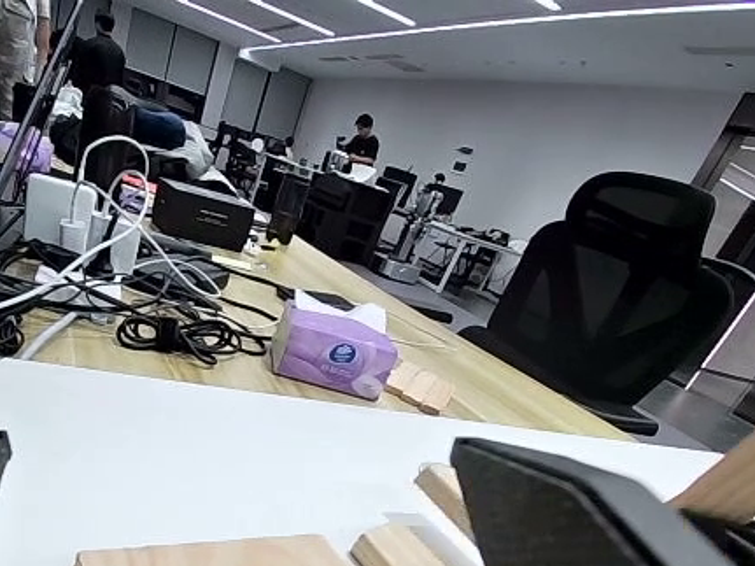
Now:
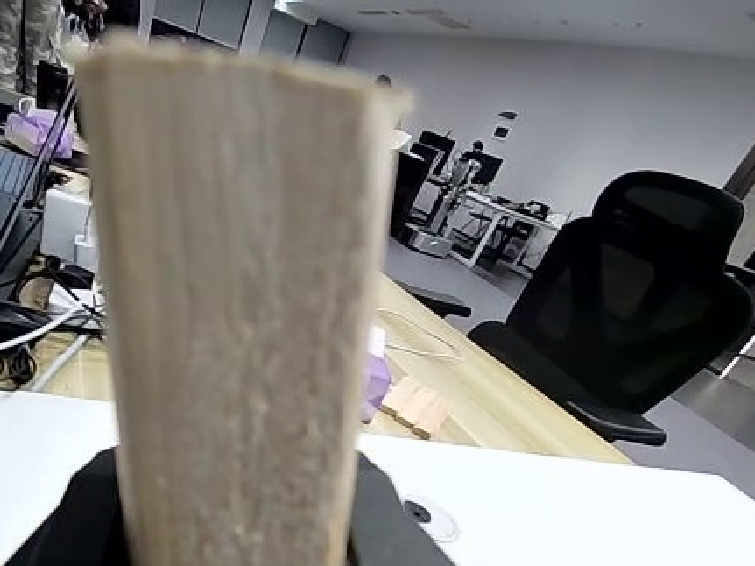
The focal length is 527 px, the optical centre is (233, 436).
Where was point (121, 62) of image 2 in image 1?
moved
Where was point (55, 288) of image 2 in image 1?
[40, 268]
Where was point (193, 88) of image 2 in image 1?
moved
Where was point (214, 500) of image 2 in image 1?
moved
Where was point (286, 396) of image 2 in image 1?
moved
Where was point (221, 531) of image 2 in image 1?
moved
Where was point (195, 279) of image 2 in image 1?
moved
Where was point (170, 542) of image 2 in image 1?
moved
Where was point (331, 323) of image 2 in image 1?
moved
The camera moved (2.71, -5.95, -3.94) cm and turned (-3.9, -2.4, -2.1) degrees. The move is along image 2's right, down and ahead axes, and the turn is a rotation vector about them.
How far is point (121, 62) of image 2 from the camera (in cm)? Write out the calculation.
Match in image 1: it moved, so can't triangulate
Depth by eye ≈ 4.3 cm
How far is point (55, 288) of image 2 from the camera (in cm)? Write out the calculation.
Match in image 1: (40, 268)
Lens distortion: small
With the camera's turn undone = (40, 268) rotated by (3.9, 2.4, 2.1) degrees = (67, 224)
Parallax in y = 224 - 288 = -64 px
Pixels from centre = 224 - 436 = -212 px
Depth = (focal length × move down - pixels from centre × move ahead) / parallax = (527 × (-5.95) - (-212) × (-3.94)) / (-64) = (-3135.65 - 835.28) / (-64) = -3970.93 / (-64) = 62.0 cm
